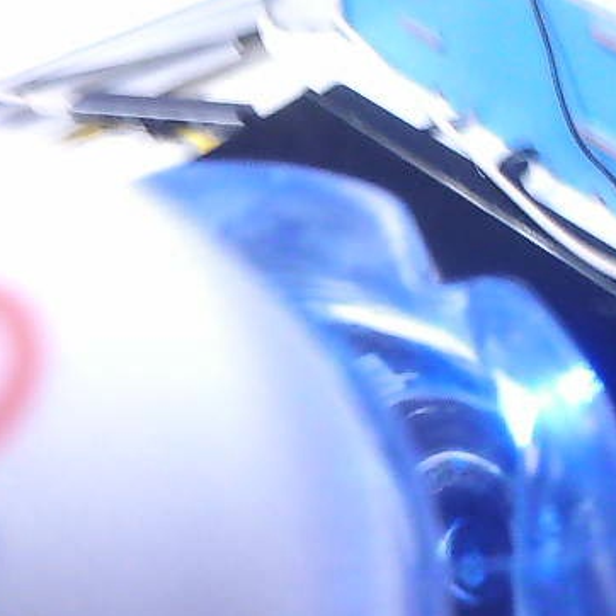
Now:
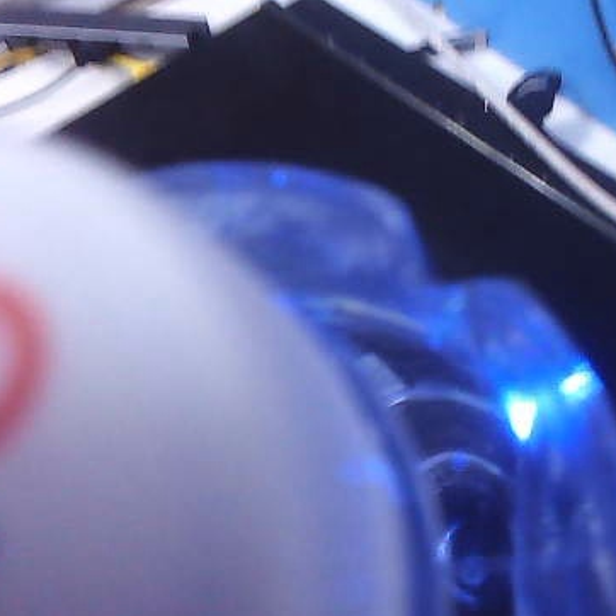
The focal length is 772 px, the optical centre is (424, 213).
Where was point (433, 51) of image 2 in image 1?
[437, 129]
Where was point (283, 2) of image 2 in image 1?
[319, 91]
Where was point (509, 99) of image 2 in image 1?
[497, 166]
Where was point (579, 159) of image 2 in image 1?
[551, 210]
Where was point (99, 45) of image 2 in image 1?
[169, 122]
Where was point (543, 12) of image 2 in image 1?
[523, 100]
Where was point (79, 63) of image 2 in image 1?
[152, 137]
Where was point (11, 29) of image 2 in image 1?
[94, 109]
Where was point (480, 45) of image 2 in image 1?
[474, 124]
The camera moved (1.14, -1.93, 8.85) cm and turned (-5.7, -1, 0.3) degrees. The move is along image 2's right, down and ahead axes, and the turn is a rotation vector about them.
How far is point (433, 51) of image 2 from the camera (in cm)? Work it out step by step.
In image 1: (437, 129)
Lens distortion: small
With the camera's turn undone = (437, 129) rotated by (5.7, 1, -0.3) degrees = (450, 50)
Disparity in x = 450 − 433 = 17 px
Pixels from centre = 450 − 424 = 26 px
Depth = (focal length × move right − pixels from centre × move ahead) ÷ disparity = (772 × 1.14 − 26 × 8.85) ÷ 17 = (880.08 − 230.1) ÷ 17 = 649.98 ÷ 17 = 38.2 cm
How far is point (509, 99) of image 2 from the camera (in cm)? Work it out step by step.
In image 1: (497, 166)
Lens distortion: small
With the camera's turn undone = (497, 166) rotated by (5.7, 1, -0.3) degrees = (511, 88)
Disparity in y = 88 − 99 = -11 px
Pixels from centre = 88 − 213 = -125 px
Depth = (focal length × move down − pixels from centre × move ahead) ÷ disparity = (772 × (-1.93) − (-125) × 8.85) ÷ (-11) = (-1489.96 − (-1106.25)) ÷ (-11) = -383.71 ÷ (-11) = 34.9 cm
